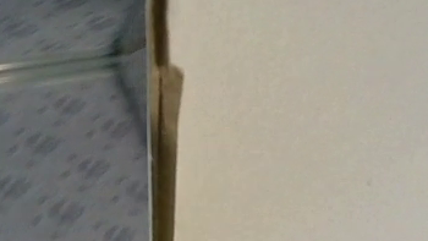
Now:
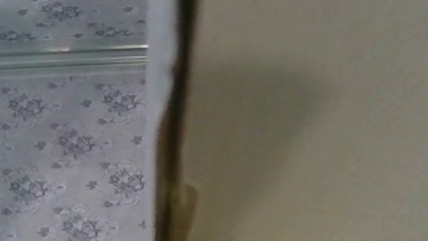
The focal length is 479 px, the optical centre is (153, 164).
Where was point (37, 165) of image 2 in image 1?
[14, 167]
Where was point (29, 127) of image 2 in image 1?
out of view
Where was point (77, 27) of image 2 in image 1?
[29, 45]
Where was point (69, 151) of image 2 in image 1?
[38, 150]
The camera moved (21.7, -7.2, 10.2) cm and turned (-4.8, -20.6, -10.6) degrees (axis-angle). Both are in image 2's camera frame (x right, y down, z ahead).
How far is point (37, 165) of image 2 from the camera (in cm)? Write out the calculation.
Match in image 1: (14, 167)
Lens distortion: small
Corrected for the turn = (14, 167) rotated by (4.8, 20.6, 10.6) degrees = (194, 118)
Shift in x = 194 − 37 = 157 px
Pixels from centre = 194 − 153 = 41 px
Depth = (focal length × move right − pixels from centre × move ahead) / shift = (479 × 21.7 − 41 × 10.2) / 157 = (10394.3 − 418.2) / 157 = 9976.1 / 157 = 63.5 cm
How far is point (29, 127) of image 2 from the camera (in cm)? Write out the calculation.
Match in image 1: out of view, so can't triangulate
Estimated depth ≈ 64.7 cm
